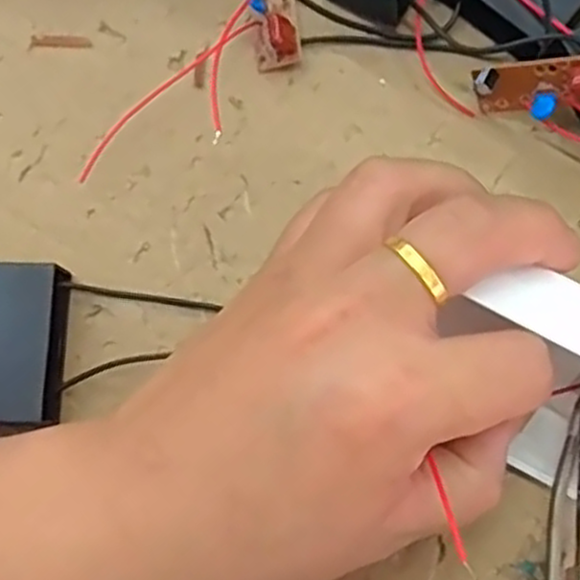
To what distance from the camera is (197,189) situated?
247 millimetres

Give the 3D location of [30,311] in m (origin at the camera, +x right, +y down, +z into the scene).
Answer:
(-0.076, 0.006, 0.228)

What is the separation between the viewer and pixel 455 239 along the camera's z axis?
162 millimetres

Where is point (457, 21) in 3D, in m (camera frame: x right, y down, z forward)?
(0.056, -0.089, 0.245)

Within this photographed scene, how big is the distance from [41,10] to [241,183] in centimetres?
9.3

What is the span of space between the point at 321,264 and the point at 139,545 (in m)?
0.074

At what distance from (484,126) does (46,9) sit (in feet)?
0.503

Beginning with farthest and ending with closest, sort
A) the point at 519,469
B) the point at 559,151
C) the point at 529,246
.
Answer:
the point at 559,151, the point at 519,469, the point at 529,246

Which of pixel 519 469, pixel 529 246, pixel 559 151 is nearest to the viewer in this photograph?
pixel 529 246

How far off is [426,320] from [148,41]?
151 mm

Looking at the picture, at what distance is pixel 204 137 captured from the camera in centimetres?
25.0

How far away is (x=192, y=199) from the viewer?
246 millimetres

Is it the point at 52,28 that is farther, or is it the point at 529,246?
the point at 52,28

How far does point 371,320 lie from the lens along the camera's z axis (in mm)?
162

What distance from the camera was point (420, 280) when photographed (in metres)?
0.164

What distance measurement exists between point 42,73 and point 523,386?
189mm

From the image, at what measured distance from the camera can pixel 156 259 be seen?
24.4cm

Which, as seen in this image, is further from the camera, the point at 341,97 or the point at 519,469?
the point at 341,97

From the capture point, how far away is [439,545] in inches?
8.72

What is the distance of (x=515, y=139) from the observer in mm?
240

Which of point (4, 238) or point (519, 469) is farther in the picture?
point (4, 238)

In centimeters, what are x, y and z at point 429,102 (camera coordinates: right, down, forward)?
(4.6, -6.2, 24.6)

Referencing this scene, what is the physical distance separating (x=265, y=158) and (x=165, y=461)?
11.3 cm
